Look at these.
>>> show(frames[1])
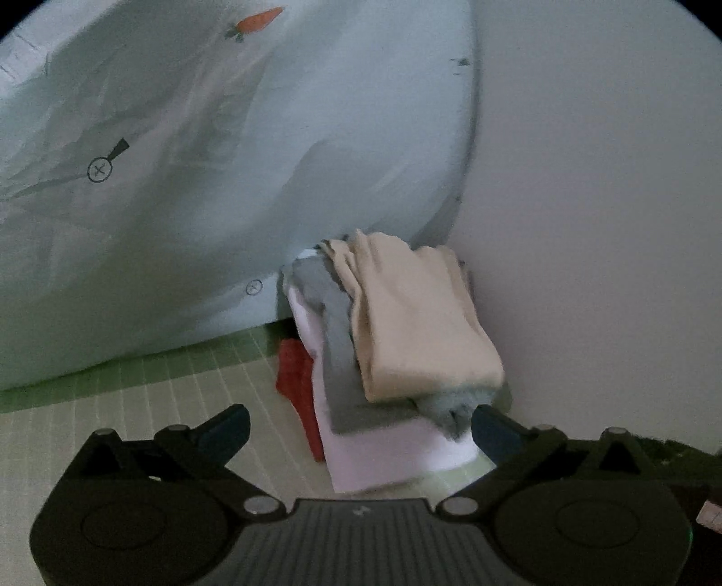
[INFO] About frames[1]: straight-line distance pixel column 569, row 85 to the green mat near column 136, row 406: 27.5 in.
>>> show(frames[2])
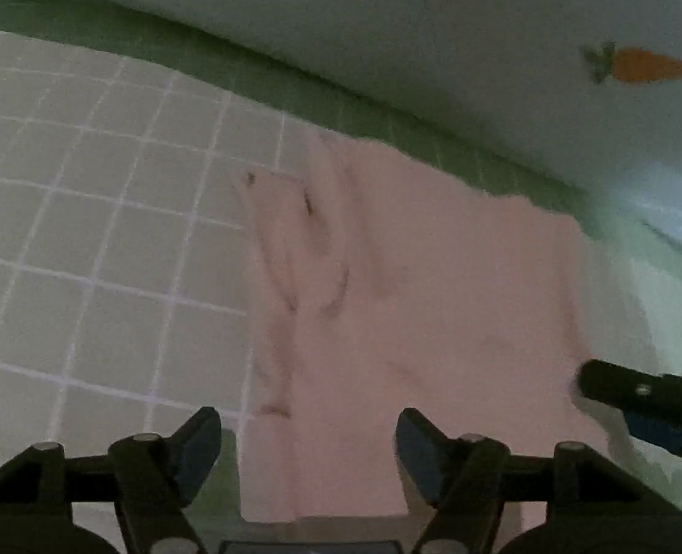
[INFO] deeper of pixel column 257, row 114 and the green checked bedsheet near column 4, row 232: Pixel column 257, row 114.
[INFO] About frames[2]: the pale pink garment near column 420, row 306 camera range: 7.9 in.
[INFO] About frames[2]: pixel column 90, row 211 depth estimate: 6.6 in.
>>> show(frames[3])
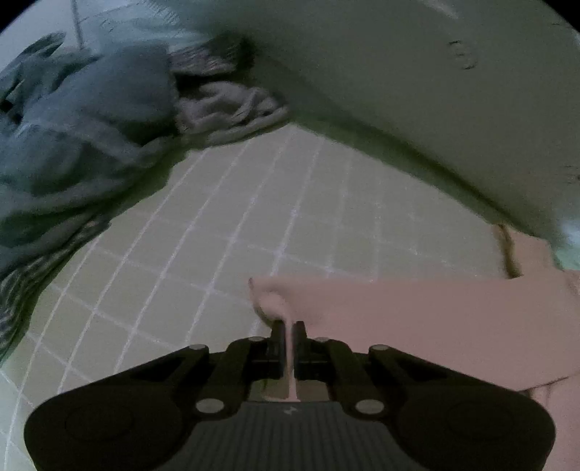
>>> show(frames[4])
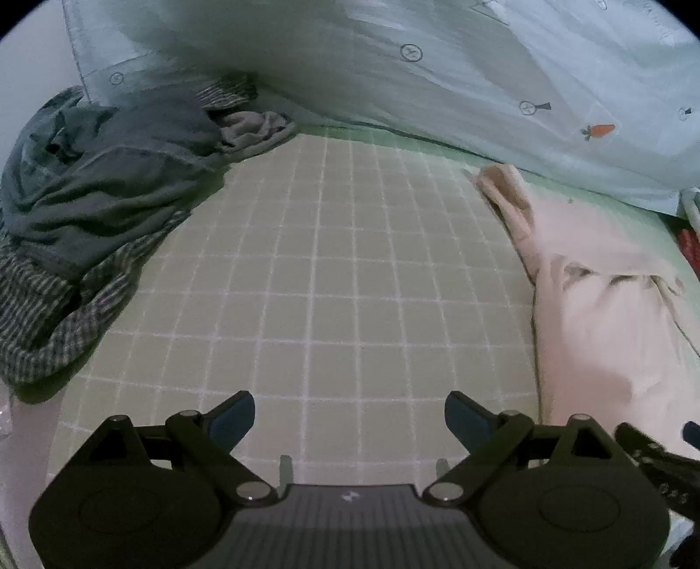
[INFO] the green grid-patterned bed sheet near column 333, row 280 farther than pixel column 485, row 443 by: 8.2 in.
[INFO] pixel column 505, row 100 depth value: 14.1 in.
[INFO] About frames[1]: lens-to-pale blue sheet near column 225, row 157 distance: 12.2 in.
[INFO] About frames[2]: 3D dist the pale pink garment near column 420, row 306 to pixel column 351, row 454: 3.0 in.
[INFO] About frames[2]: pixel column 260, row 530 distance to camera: 5.2 in.
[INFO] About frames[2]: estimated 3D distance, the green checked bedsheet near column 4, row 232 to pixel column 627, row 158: 15.7 in.
